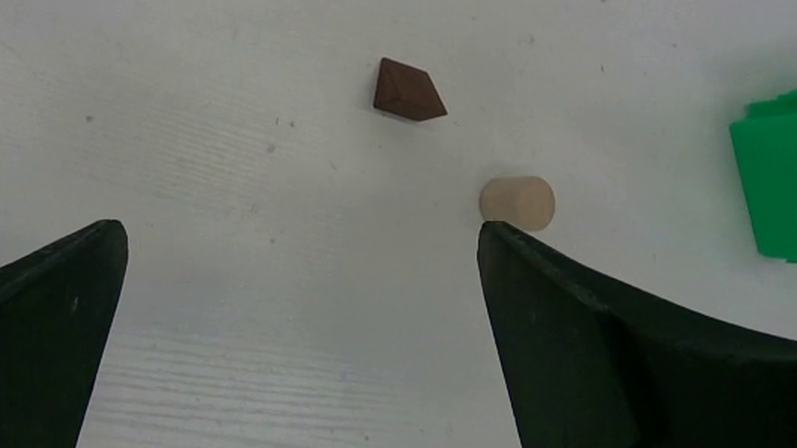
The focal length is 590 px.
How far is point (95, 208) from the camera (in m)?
0.26
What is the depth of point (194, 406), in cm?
26.6
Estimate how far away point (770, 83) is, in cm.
44.2
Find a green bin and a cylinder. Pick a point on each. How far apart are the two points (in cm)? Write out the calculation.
Green bin: pixel (770, 176), depth ≈ 40.3 cm
Cylinder: pixel (518, 202), depth ≈ 30.8 cm
Gap in the image plane ≈ 20.8 cm
Depth gap = 40.3 − 30.8 = 9.5 cm
Distance = √(gap in the image plane² + depth gap²) = √(20.8² + 9.5²) = 22.9 cm
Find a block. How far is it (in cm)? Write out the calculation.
Location: (408, 89)
Edges: (376, 81), (443, 104)
Size in the image = √((443 − 376)² + (104 − 81)²) = 71 px
Real size ≈ 3.7 cm
Depth = focal length × real size ÷ size in the image = 590 × 3.7 ÷ 71 = 30.7 cm
